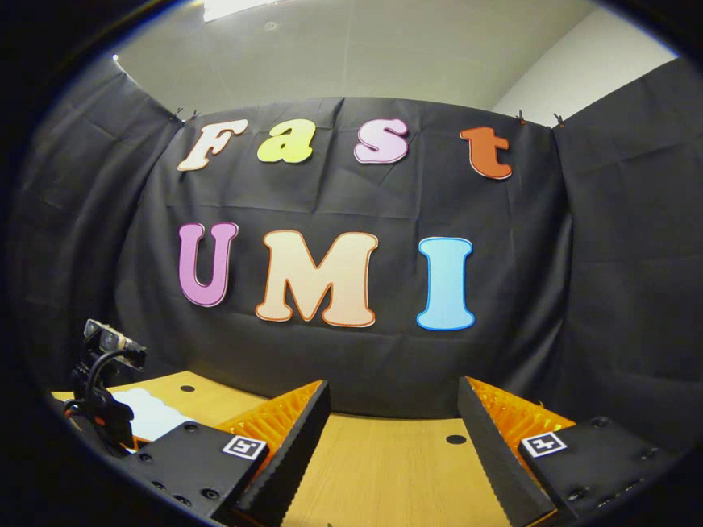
Operator: Okay, pixel column 458, row 228 versus pixel column 410, row 451: which one's closer to the camera?
Robot: pixel column 410, row 451
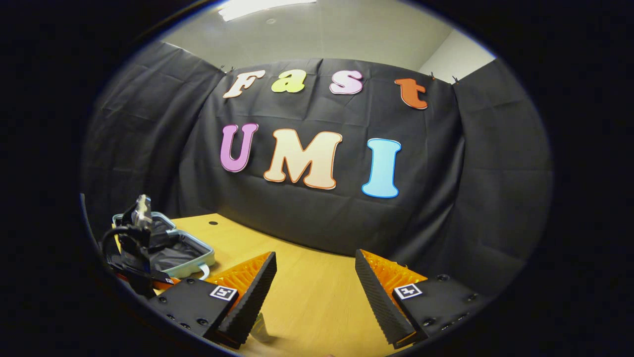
Operator: Okay, pixel column 413, row 222 versus pixel column 314, row 276: which one's closer to the camera?
Robot: pixel column 314, row 276
